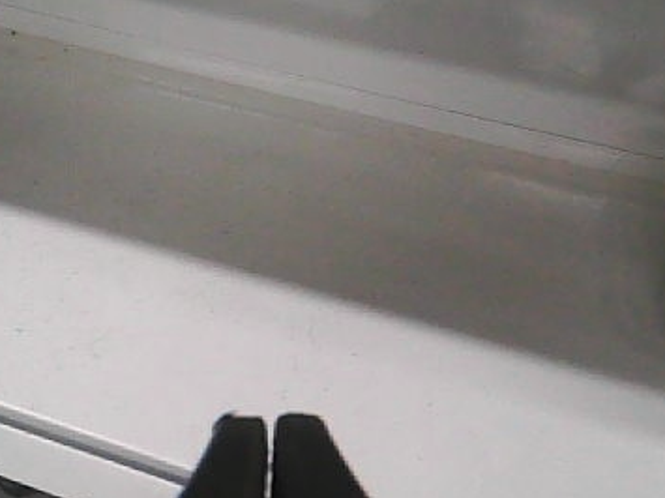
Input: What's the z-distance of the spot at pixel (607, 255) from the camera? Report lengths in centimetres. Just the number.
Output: 57.6
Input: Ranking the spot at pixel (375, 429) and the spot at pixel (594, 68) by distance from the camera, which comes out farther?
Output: spot at pixel (594, 68)
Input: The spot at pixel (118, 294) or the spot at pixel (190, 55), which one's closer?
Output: spot at pixel (118, 294)
